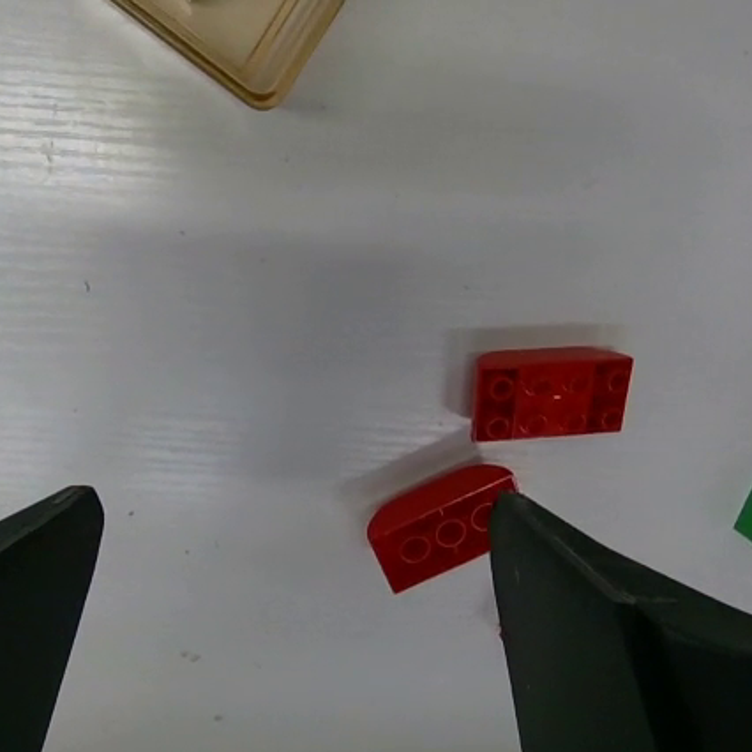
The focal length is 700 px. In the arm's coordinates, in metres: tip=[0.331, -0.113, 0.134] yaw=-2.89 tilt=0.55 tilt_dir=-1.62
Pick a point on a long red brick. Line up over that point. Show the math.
Long red brick: at (553, 394)
Spot straight below the gripper: (240, 360)
Gap right in the image ≈ 0.119 m
Gap up in the image ≈ -0.013 m
Image right, in the arm's axes = (cos(yaw), sin(yaw)) = (cos(-2.89), sin(-2.89)) = (-0.969, -0.249)
Image up, in the arm's axes = (-sin(yaw), cos(yaw)) = (0.249, -0.969)
Move = gap right × image right + gap up × image up = 0.119 × (-0.969, -0.249) + (-0.013) × (0.249, -0.969) = (-0.119, -0.017) m
Goal = tip + move = (0.331, -0.113) + (-0.119, -0.017) = (0.212, -0.130) m
Length of the move = √((-0.119)² + (-0.017)²) = 0.120 m
Already lined up (within 0.02 m)? 0.120 ≥ 0.02, so no
